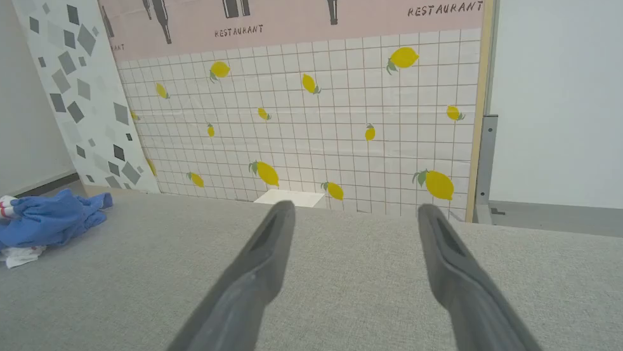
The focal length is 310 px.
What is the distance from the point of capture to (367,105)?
879 millimetres

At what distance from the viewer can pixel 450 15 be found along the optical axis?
712 mm

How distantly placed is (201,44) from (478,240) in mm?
1003

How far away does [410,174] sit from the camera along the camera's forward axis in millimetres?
897

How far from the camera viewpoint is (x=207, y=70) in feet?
3.49

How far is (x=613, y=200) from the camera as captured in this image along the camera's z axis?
81.5 cm

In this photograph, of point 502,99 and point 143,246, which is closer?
point 143,246

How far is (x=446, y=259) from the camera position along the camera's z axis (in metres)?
0.08

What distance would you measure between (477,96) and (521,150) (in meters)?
0.28

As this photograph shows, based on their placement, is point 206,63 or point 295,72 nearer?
point 295,72

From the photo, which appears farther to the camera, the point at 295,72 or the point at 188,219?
the point at 295,72

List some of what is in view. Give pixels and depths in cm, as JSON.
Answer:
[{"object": "garment", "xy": [35, 226], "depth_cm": 43.3}]

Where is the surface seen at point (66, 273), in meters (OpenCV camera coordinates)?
(-0.298, 0.120, 0.404)

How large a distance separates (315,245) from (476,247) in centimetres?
19.0

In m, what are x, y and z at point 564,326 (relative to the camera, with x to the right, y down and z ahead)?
(0.204, 0.122, 0.226)

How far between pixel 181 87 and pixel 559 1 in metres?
1.16

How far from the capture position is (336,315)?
275 mm

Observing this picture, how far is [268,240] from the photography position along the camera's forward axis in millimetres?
93
